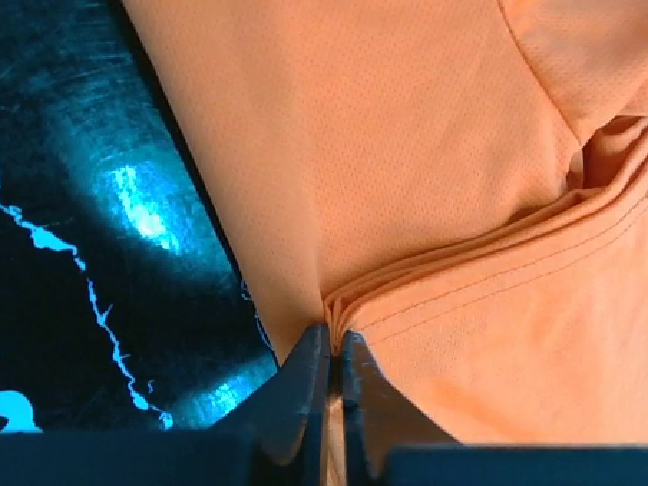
Can you estimate how far point (250,69) is from point (202,93)? In millimetres, please. 12
What's the range from the camera to point (202,93)? In millimetres, please. 123
Looking at this photo, would you say point (604,379) is nearer to the camera than point (92,151)? Yes or no? No.
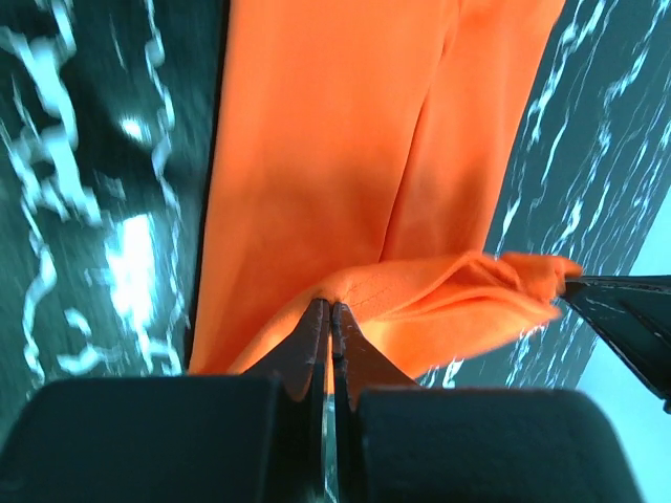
Can you estimate how far point (612,52) is from point (576,145)? In millimetres, please. 77
What's the range from the camera to point (17,90)? In millimetres, please. 136
Looking at this photo, would you say point (209,182) is nearer to the camera than point (608,108)? Yes or no? Yes.
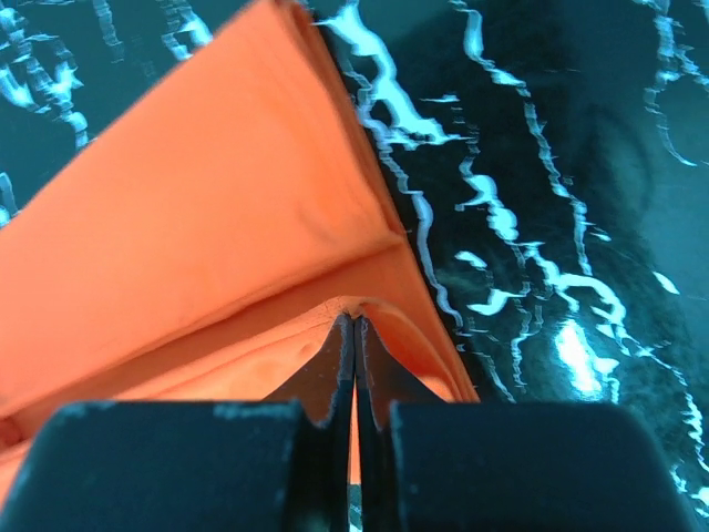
Can you estimate how far point (39,23) is from point (85,385)? In millimetres, please. 206
What's the range from the camera to point (197,495)? In millimetres, please. 30
Looking at this photo, would you say point (235,459) is nearer to the camera than point (370,205)? Yes or no? Yes.
